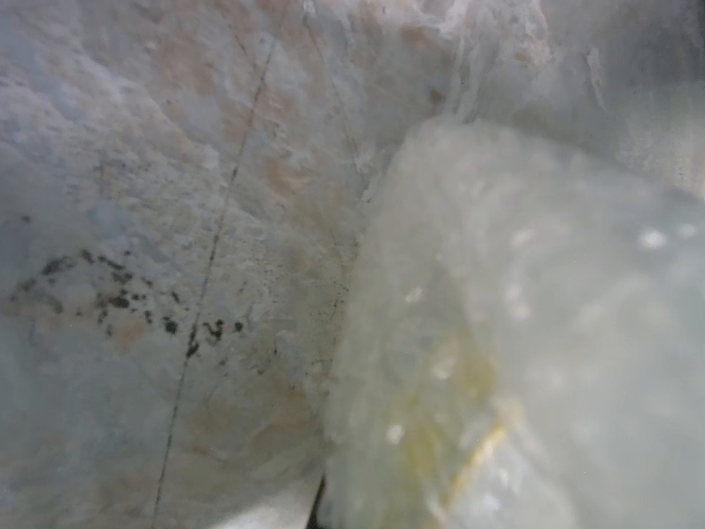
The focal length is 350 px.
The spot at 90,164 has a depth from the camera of 7.8 centimeters.
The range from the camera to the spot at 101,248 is 8.1 centimeters.
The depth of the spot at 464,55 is 11.0 centimeters.
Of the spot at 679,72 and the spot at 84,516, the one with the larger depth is the spot at 679,72.
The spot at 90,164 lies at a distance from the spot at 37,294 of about 2.9 centimeters.
